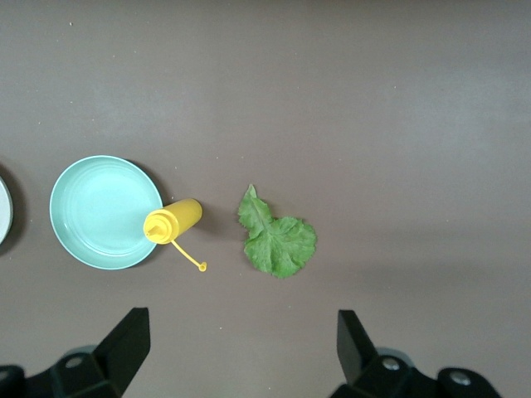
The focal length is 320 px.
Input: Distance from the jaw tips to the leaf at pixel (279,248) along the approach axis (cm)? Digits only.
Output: 38.9
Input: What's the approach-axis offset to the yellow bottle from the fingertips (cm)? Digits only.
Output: 25.4
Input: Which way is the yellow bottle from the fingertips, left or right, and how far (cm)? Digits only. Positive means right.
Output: -11.7
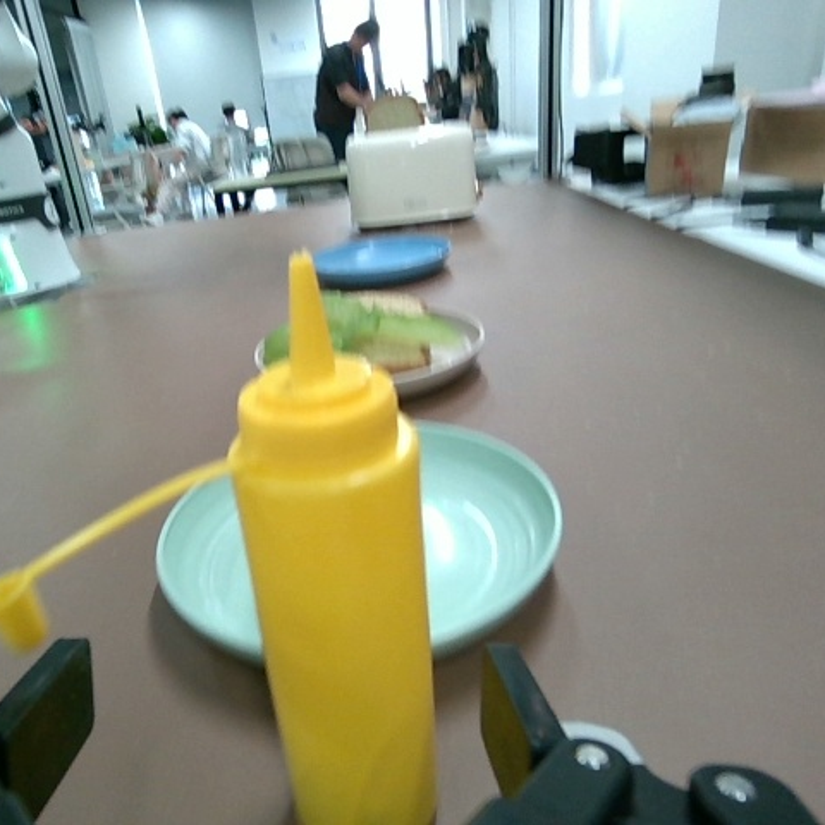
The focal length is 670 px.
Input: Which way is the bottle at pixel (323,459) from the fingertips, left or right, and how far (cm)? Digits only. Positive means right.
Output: 0.8
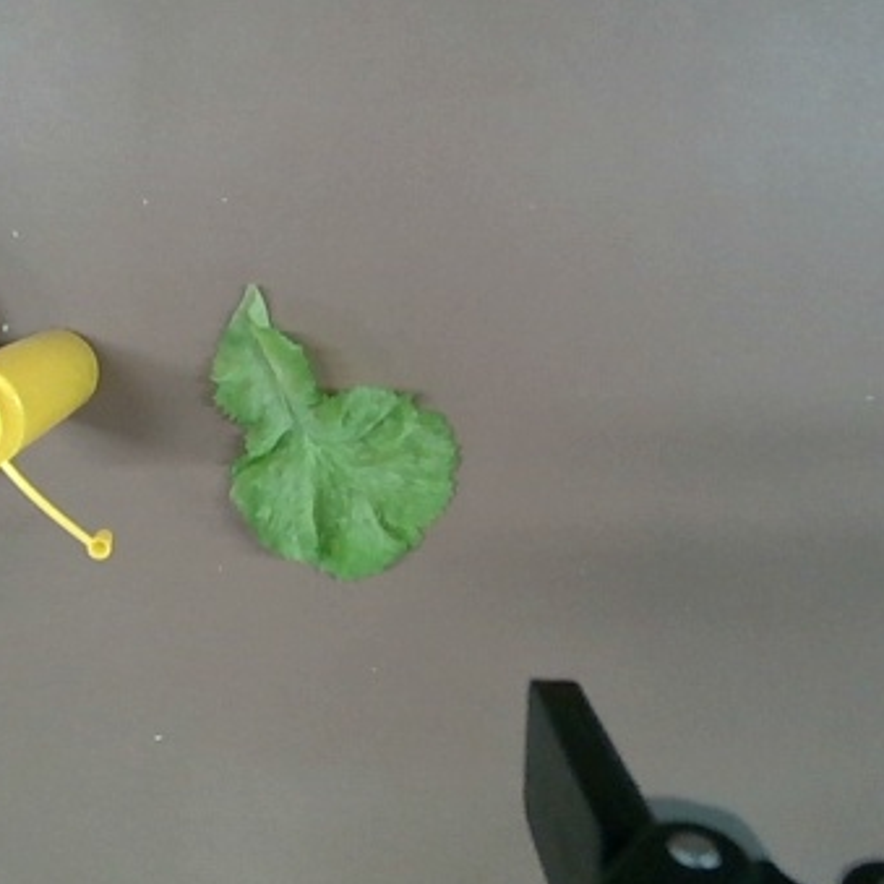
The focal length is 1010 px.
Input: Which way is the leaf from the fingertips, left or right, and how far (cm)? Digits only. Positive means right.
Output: 3.4
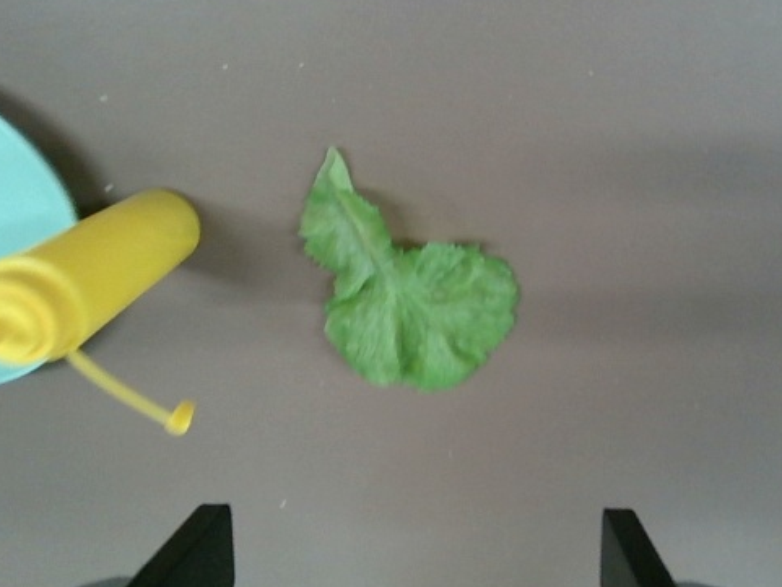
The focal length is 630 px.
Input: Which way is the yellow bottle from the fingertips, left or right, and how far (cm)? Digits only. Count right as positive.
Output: -15.9
